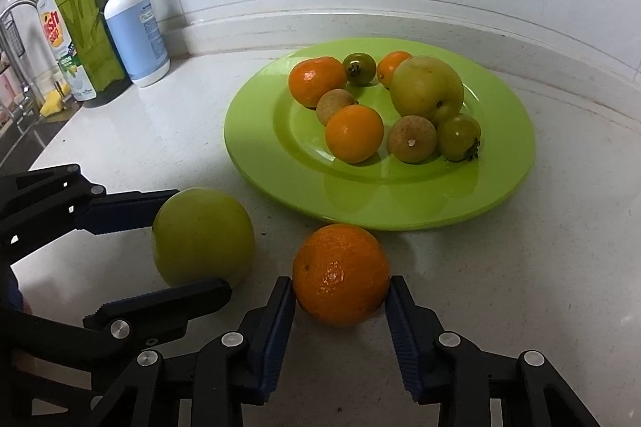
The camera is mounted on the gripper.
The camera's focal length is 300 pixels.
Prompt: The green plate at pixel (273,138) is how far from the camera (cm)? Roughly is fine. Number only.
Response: 19

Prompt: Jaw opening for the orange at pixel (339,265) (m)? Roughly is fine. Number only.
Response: 0.04

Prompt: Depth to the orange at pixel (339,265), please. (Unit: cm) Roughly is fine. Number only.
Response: 10

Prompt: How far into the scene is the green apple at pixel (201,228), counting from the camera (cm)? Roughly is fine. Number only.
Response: 11

